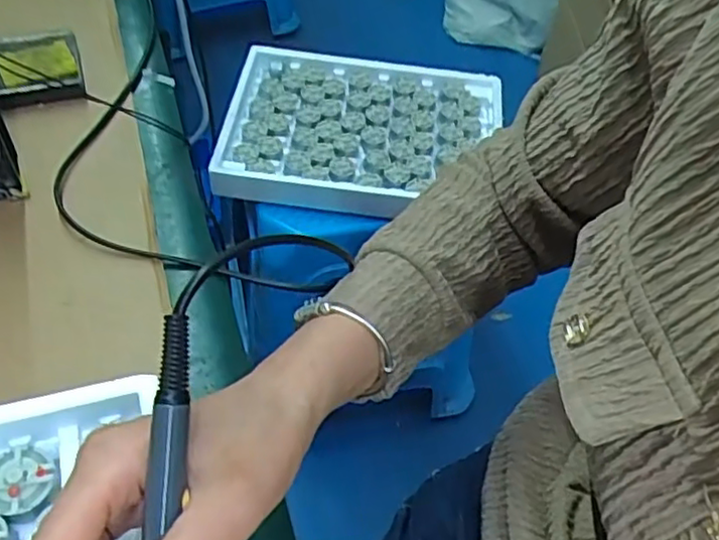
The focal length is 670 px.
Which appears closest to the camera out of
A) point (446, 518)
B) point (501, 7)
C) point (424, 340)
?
point (424, 340)

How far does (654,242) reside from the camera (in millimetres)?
237

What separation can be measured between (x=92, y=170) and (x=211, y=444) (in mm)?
276

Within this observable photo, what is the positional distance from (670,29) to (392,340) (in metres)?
0.179

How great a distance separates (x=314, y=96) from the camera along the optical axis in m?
0.882

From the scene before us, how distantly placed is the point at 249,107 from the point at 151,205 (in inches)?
16.25

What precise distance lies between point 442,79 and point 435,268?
0.632 m

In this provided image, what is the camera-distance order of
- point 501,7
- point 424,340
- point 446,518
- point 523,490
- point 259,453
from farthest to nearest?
point 501,7 > point 446,518 > point 523,490 > point 424,340 > point 259,453

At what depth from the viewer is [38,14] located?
23.32 inches

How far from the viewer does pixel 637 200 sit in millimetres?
245

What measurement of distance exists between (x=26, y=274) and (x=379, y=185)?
456 millimetres

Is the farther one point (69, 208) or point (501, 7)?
point (501, 7)

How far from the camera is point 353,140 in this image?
839 millimetres

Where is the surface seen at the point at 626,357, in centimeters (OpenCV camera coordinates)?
(9.6, 3.1, 24.2)

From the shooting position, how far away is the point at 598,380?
0.822 feet

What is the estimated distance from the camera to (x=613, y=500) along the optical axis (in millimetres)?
256

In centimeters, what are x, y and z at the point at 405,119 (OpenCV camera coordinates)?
(5.9, -19.5, 87.0)

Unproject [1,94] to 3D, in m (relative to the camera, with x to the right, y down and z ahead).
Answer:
(-0.261, -0.128, 0.489)

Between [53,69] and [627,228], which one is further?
[53,69]

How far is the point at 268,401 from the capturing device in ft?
0.915

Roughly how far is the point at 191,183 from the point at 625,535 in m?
0.366

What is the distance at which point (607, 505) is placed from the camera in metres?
0.260

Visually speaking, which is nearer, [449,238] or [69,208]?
[449,238]
